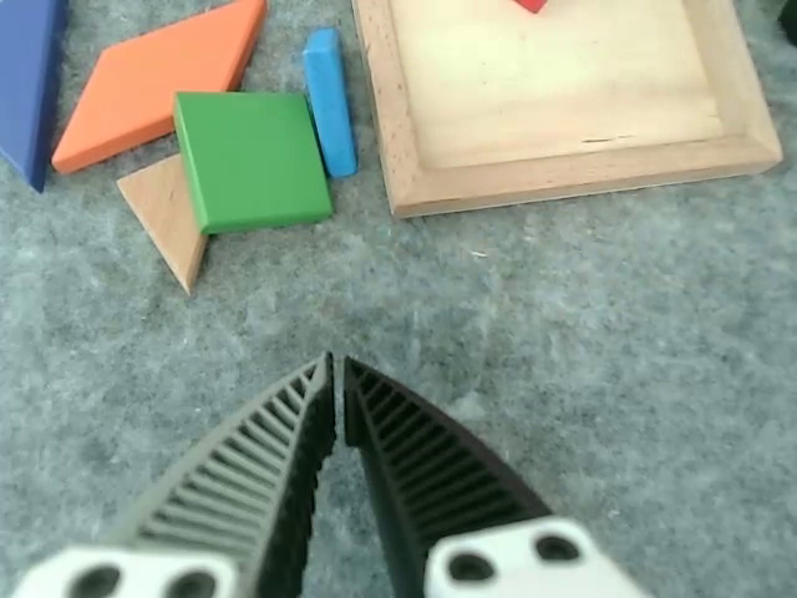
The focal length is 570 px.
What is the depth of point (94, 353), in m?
0.148
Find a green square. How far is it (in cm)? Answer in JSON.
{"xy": [247, 143], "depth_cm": 15.2}
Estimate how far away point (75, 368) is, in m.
0.147
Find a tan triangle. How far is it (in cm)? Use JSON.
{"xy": [156, 189], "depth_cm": 15.3}
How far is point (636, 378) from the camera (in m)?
0.163
